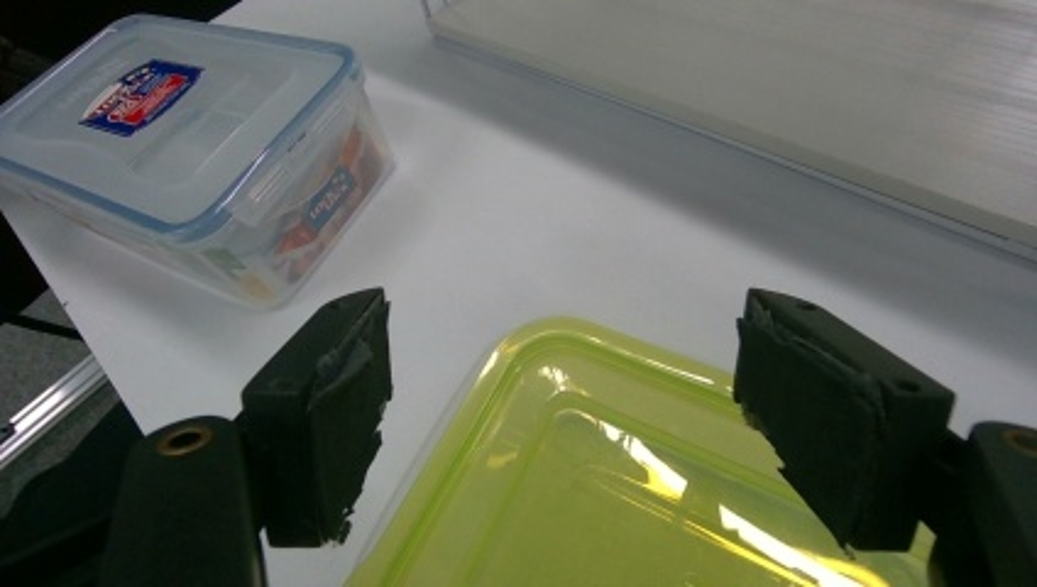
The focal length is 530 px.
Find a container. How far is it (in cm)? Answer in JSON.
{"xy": [191, 135], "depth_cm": 23.2}
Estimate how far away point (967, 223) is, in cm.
20.9
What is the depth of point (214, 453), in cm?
6.4
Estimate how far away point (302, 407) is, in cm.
6.7
